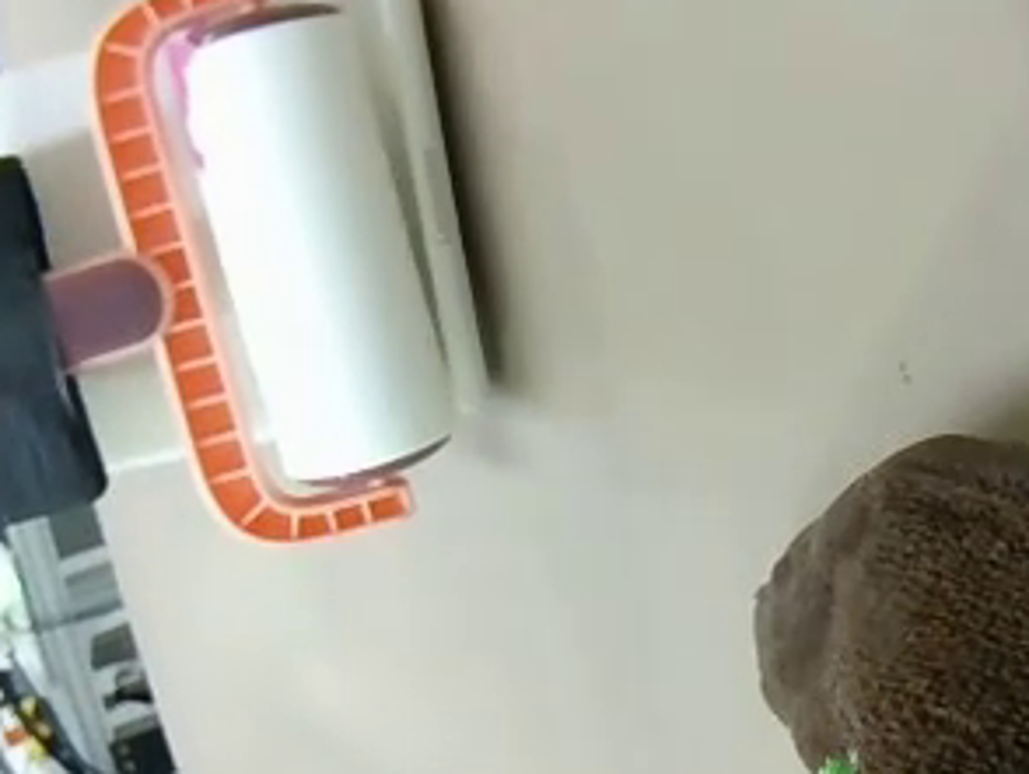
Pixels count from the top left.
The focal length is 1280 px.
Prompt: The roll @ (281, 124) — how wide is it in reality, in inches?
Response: approximately 1.6 in

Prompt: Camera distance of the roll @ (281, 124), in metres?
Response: approximately 0.244 m

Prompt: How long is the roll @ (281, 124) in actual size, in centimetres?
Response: approximately 9.9 cm

